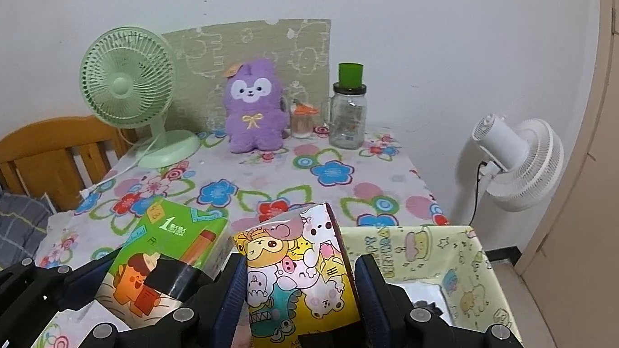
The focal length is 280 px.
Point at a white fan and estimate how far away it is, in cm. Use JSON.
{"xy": [517, 161], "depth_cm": 58.6}
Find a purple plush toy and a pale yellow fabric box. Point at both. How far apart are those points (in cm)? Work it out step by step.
Purple plush toy: at (254, 112), depth ≈ 58.5 cm
Pale yellow fabric box: at (476, 266), depth ≈ 23.7 cm
Gap across the image ≈ 37.4 cm
Depth gap = 58.5 − 23.7 = 34.8 cm
Total distance = √(gap across the image² + depth gap²) = √(37.4² + 34.8²) = 51.1 cm
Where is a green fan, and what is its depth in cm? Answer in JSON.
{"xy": [131, 89], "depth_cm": 43.3}
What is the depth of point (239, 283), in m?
0.104
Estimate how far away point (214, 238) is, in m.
0.127
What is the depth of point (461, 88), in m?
0.673
